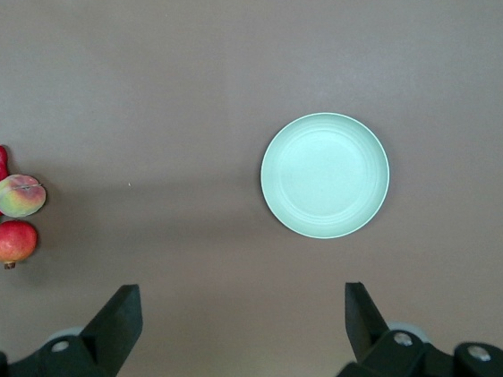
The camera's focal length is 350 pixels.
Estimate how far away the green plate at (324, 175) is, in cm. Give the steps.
Actual span ≈ 22.7 cm
Edges: (280, 130), (370, 220)
Span in the image = √((370 − 280)² + (220 − 130)²) = 127 px
Depth = focal length × actual span / span in the image = 350 × 22.7 / 127 = 62.6 cm
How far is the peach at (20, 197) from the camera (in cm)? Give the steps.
Actual span ≈ 7.8 cm
Edges: (20, 175), (20, 217)
Span in the image = 217 − 175 = 42 px
Depth = focal length × actual span / span in the image = 350 × 7.8 / 42 = 65.0 cm
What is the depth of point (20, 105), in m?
0.669
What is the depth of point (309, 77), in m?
0.620
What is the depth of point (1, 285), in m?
0.719
